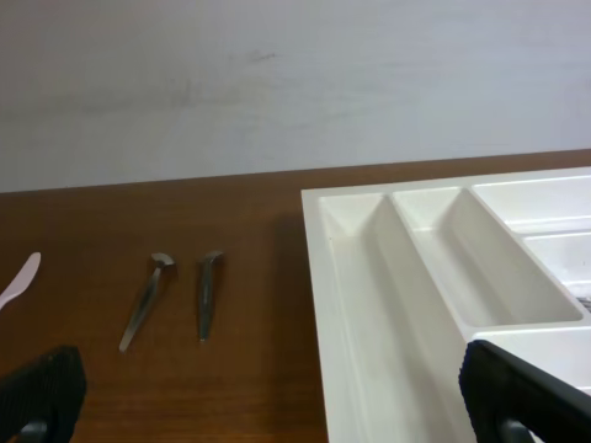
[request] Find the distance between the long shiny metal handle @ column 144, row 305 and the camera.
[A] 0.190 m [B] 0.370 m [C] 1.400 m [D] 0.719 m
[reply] B
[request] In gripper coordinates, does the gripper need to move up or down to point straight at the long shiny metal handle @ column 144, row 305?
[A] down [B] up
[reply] A
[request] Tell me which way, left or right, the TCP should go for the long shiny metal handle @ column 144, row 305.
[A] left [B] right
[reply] A
